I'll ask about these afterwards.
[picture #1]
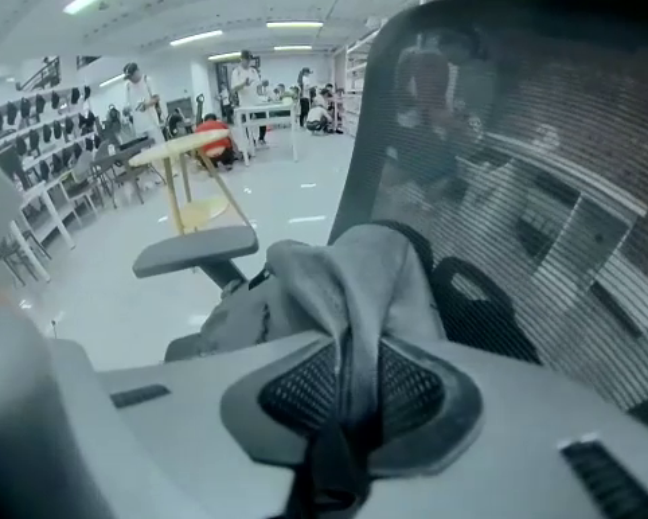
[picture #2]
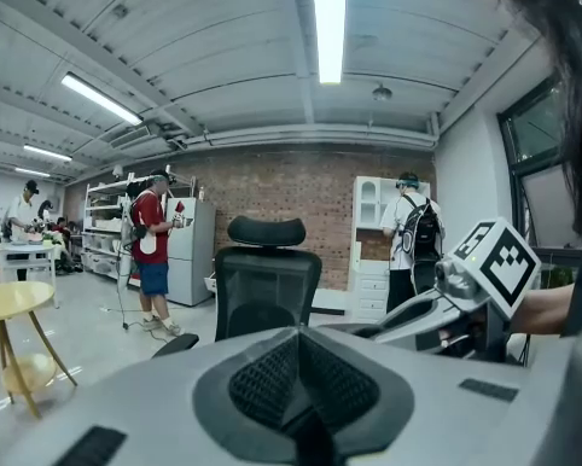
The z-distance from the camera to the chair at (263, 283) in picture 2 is 0.9 m.
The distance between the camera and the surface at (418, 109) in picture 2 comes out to 1.9 m.
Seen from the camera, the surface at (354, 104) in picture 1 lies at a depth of 3.1 m.
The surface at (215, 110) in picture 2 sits 2.4 m from the camera.
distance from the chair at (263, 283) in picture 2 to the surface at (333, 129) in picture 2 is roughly 2.2 m
